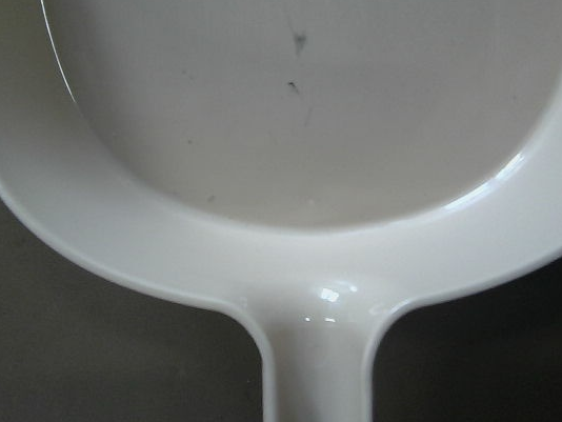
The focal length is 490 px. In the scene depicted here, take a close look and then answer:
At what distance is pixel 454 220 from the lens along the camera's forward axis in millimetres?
176

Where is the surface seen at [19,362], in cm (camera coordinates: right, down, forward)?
(-11.8, 6.9, 22.0)

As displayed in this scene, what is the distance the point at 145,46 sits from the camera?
182mm

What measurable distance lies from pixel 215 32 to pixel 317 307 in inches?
4.16

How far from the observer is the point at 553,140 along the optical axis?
17.3 cm

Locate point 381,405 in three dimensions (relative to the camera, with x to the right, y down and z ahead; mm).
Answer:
(45, 86, 216)

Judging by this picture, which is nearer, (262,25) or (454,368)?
(262,25)

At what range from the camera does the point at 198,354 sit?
8.56 inches

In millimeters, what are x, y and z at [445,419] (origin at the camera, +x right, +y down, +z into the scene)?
(73, 92, 216)

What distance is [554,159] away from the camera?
16.9 centimetres

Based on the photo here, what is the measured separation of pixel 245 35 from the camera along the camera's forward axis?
7.03 inches

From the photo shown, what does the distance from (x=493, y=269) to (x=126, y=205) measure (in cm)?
12.6

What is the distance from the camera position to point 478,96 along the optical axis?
0.179m

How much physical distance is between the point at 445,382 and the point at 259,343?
11.4 cm

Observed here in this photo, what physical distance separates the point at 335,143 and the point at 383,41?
4.0 cm

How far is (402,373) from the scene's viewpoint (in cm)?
21.5

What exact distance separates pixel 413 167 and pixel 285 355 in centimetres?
8.6

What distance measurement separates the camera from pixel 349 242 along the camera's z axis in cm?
17.9

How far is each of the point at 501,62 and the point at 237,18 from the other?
0.097 metres

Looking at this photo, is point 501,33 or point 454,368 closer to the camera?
point 501,33

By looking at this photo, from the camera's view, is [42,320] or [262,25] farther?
[42,320]
